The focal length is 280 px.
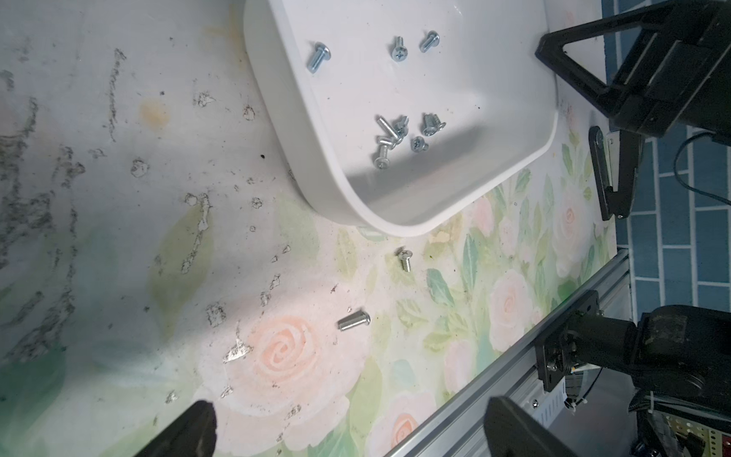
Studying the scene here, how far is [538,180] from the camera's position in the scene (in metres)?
0.383

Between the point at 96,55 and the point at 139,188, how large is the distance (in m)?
0.057

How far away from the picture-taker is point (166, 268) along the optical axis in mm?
138

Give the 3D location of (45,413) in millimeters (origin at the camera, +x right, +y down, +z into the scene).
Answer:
(-136, 73, 110)

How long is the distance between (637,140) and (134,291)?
2.068ft

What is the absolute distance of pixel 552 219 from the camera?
0.407m

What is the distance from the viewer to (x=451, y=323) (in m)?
0.273

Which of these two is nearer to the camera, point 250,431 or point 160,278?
point 160,278

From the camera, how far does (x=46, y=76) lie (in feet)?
0.377

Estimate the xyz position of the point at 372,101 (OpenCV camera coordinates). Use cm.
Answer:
(0.4, -8.7, 21.3)

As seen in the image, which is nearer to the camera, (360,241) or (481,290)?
(360,241)

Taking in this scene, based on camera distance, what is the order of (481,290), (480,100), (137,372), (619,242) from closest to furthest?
(137,372)
(480,100)
(481,290)
(619,242)

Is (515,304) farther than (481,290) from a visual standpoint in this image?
Yes

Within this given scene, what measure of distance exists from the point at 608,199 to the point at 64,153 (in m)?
0.681

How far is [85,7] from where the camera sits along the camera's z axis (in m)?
0.123

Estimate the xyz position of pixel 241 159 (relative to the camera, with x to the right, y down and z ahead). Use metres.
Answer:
(-0.072, -0.037, 0.160)

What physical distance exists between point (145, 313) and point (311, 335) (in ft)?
0.307

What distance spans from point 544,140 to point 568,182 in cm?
26.0

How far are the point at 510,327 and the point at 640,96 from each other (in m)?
0.236

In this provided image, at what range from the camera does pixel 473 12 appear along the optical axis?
26.2 centimetres

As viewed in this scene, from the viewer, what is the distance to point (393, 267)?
0.230 m

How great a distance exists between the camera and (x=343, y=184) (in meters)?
0.125

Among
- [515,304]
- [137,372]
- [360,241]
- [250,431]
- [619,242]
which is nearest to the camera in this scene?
[137,372]
